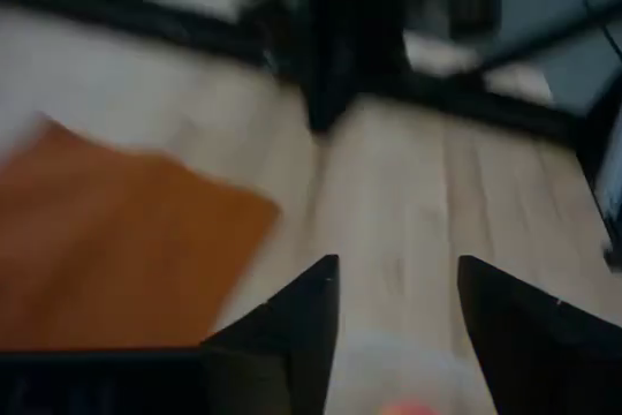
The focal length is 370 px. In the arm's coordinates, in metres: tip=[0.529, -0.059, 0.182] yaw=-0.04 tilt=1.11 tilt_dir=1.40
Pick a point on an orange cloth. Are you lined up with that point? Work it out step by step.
Orange cloth: pixel (129, 238)
Where the gripper would land, going straight down: below the image
Offset right in the image ≈ -0.152 m
Offset up in the image ≈ 0.113 m
Image right, in the arm's axes = (cos(yaw), sin(yaw)) = (cos(-0.04), sin(-0.04)) = (0.999, -0.040)
Image up, in the arm's axes = (-sin(yaw), cos(yaw)) = (0.040, 0.999)
Move = offset right · image right + offset up · image up = -0.152 · (0.999, -0.040) + 0.113 · (0.040, 0.999) = (-0.147, 0.119) m
New position = tip + move = (0.529, -0.059) + (-0.147, 0.119) = (0.382, 0.060) m
Distance to move = √((-0.147)² + 0.119²) = 0.189 m
Lined up (within 0.02 m)? 0.189 ≥ 0.02, so no
